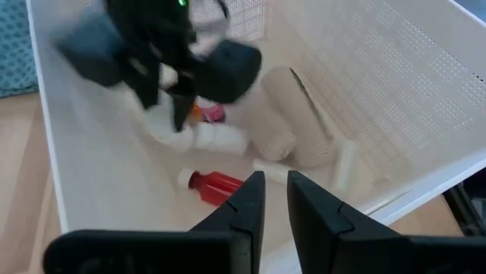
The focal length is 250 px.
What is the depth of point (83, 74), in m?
0.192
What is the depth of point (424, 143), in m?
0.274
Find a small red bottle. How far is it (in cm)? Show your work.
Position in the image: (215, 185)
Edges: (203, 200), (213, 172)
Size in the image = sqrt((213 - 203)^2 + (200 - 172)^2) = 30 px
Actual size: about 4.0 cm
Depth = focal length * actual size / size in the image = 250 * 4.0 / 30 = 33.3 cm
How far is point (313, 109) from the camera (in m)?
0.351
